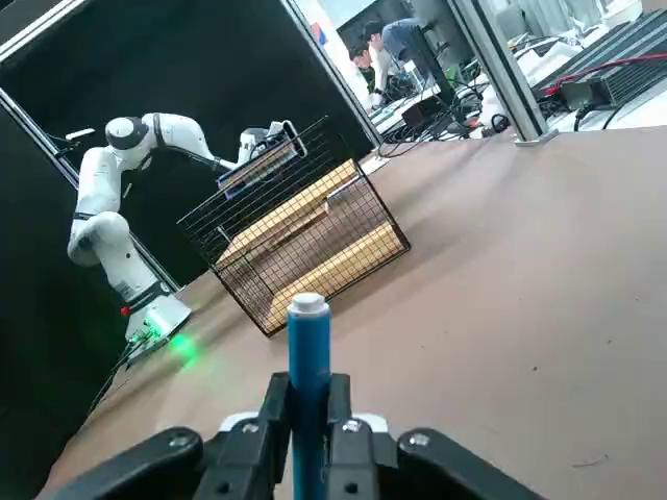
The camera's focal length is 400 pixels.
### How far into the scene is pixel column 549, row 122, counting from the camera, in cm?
76.9

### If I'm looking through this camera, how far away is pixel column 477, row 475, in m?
0.089

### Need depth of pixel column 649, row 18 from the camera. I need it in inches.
31.3

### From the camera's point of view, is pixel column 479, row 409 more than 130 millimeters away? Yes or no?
Yes.

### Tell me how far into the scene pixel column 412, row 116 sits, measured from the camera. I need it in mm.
1478

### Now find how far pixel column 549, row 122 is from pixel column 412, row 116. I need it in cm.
76.3

